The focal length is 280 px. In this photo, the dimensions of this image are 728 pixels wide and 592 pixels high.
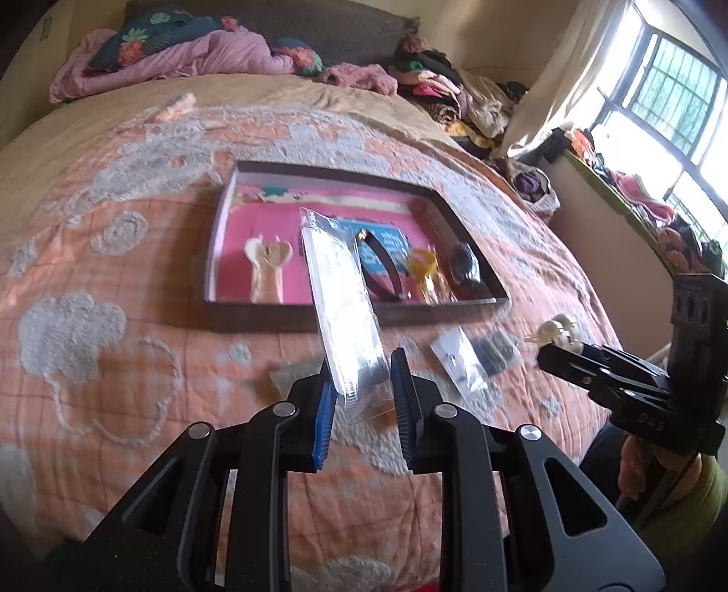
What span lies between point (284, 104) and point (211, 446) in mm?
867

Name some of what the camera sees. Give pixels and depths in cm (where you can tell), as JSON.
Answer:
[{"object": "cream hair clip", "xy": [269, 269], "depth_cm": 21.6}, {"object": "clear plastic packet", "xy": [342, 292]}, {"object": "shallow tray", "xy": [261, 316], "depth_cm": 19.6}, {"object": "dark bracelet", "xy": [380, 269]}, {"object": "orange bedspread", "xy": [137, 364], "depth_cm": 15.4}]

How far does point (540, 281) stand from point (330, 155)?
0.439 meters

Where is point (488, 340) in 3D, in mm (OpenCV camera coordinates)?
(133, 54, 274)

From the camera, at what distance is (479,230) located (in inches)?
17.85

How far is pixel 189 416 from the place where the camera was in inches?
5.98

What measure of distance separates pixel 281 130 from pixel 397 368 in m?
0.568

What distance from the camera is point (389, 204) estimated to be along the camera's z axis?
0.402m

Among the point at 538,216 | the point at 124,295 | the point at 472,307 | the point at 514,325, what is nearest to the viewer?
the point at 124,295

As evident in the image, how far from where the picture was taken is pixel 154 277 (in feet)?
0.677

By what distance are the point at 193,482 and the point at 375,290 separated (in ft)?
0.780

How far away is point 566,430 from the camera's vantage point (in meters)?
0.239

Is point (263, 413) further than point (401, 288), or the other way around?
point (401, 288)

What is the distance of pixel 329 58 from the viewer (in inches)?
54.48

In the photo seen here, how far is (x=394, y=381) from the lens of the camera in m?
0.099

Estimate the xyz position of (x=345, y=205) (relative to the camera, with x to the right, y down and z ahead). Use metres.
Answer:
(-0.024, -0.115, 0.367)

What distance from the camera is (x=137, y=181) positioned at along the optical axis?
27.7 centimetres

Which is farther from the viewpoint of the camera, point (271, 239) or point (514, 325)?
point (514, 325)
